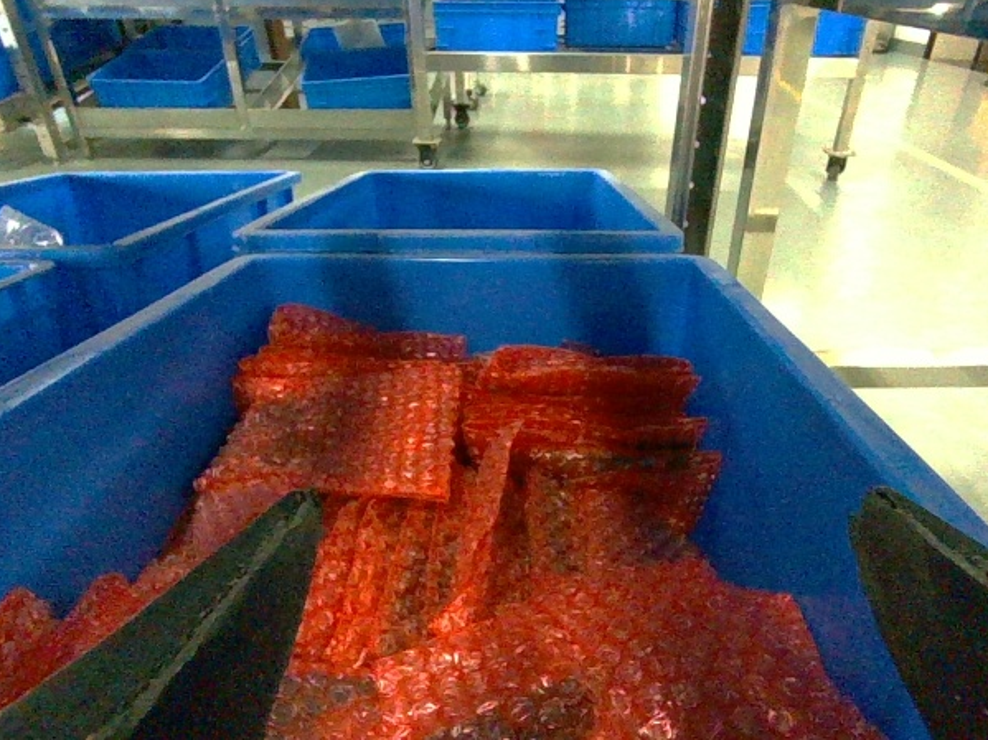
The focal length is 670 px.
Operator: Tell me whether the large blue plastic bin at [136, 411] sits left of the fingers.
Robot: yes
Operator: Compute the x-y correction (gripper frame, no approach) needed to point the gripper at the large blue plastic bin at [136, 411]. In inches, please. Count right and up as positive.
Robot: -8.1, -4.7
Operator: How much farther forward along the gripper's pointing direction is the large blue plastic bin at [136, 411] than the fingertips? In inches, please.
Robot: 7.6
